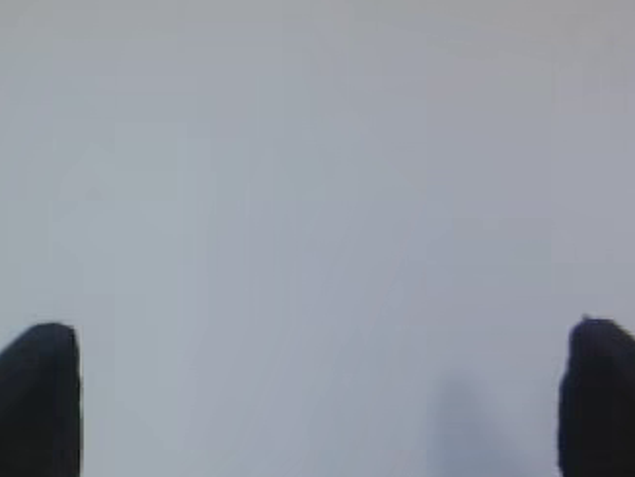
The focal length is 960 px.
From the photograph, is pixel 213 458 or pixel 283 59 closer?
pixel 213 458

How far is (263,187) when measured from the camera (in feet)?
1.302

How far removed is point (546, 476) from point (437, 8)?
217 millimetres

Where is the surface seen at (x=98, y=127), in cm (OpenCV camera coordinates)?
(-9.5, -4.8, 41.1)

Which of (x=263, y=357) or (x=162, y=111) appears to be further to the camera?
(x=162, y=111)

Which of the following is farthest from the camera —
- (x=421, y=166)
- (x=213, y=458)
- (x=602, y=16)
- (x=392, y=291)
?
(x=602, y=16)

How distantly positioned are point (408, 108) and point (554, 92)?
0.214 feet

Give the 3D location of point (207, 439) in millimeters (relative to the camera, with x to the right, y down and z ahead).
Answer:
(-39, 70, 345)

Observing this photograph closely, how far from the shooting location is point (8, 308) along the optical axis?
369 mm

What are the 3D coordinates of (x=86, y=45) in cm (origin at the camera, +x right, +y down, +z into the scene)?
(-10.6, -8.9, 43.3)

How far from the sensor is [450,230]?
1.268 ft

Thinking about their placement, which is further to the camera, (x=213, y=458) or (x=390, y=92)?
(x=390, y=92)

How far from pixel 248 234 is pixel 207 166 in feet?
0.124

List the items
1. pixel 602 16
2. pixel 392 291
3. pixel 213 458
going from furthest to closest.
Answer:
1. pixel 602 16
2. pixel 392 291
3. pixel 213 458

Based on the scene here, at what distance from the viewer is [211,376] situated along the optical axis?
0.356 meters

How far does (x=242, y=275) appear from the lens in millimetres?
377

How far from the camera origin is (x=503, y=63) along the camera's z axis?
42.9 cm

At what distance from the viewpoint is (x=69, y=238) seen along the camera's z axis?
38.4cm

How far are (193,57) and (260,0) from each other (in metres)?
0.046

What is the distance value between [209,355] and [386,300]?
7.0cm

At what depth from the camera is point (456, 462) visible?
1.119 feet

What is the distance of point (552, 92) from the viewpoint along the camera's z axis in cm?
42.1

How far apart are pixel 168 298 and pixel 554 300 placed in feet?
0.483
